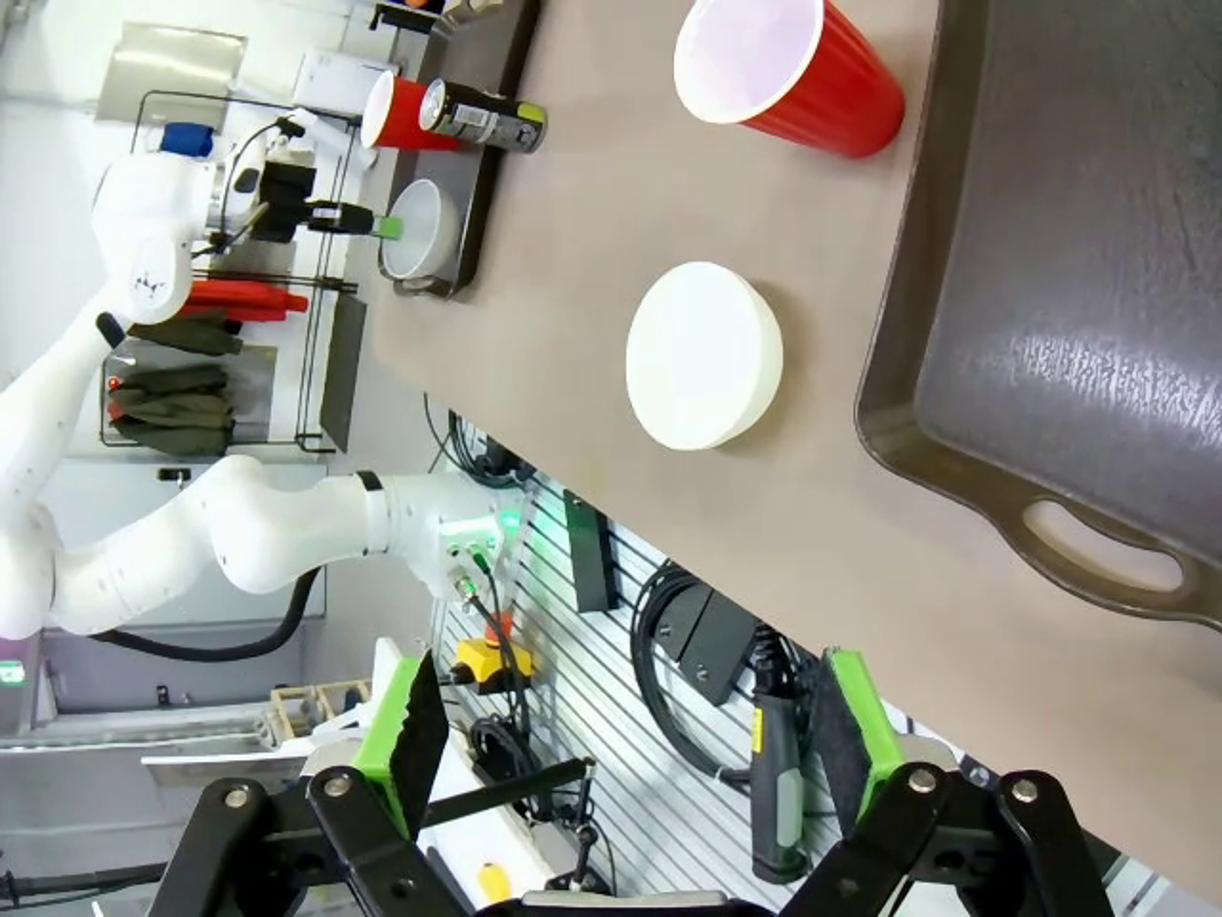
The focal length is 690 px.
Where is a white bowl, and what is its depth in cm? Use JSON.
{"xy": [707, 358], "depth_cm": 39.5}
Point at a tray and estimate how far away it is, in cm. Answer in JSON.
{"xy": [1045, 367], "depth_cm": 28.1}
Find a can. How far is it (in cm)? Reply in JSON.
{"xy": [472, 115], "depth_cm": 57.0}
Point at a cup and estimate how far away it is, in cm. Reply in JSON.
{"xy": [791, 90], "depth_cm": 27.2}
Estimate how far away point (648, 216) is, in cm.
50.6
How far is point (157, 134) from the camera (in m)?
2.158
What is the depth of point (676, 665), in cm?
68.7
